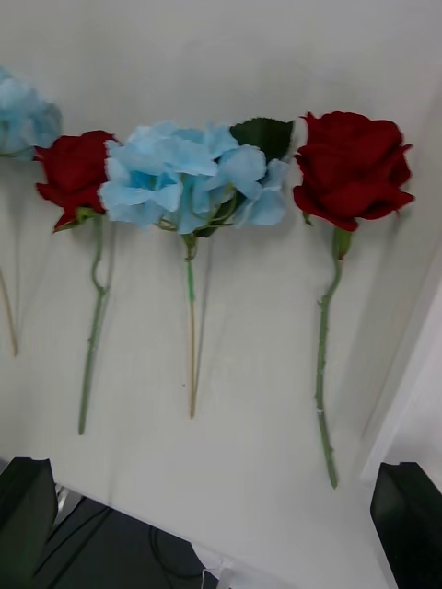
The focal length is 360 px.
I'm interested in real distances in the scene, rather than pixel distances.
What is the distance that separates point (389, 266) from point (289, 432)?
7.37 inches

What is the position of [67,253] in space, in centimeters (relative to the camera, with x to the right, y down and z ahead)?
(-15.6, -4.4, 37.9)

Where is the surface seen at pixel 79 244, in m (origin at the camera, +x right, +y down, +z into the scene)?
(-0.140, -0.053, 0.371)

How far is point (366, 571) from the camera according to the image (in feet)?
1.249

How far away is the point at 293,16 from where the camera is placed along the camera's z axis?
0.264m

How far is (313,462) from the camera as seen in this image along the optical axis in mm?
364

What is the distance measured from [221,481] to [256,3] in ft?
1.479

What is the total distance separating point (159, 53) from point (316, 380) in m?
0.317

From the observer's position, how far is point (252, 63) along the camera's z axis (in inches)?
11.05

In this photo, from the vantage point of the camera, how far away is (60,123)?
0.340 m

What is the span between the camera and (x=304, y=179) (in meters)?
0.252

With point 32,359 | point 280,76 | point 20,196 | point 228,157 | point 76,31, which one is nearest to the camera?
point 228,157

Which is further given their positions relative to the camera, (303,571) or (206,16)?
(303,571)

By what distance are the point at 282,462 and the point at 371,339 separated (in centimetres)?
16.3

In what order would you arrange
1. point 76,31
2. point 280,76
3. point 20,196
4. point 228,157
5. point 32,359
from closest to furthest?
1. point 228,157
2. point 280,76
3. point 76,31
4. point 20,196
5. point 32,359

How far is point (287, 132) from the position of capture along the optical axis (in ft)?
0.877

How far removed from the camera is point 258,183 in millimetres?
258

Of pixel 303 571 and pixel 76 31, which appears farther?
pixel 303 571

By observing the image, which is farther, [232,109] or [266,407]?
[266,407]

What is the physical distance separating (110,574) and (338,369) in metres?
2.013

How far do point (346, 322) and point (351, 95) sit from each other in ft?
0.593

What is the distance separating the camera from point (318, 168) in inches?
9.43

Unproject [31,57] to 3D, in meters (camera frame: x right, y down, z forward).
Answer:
(-0.170, -0.220, 0.330)
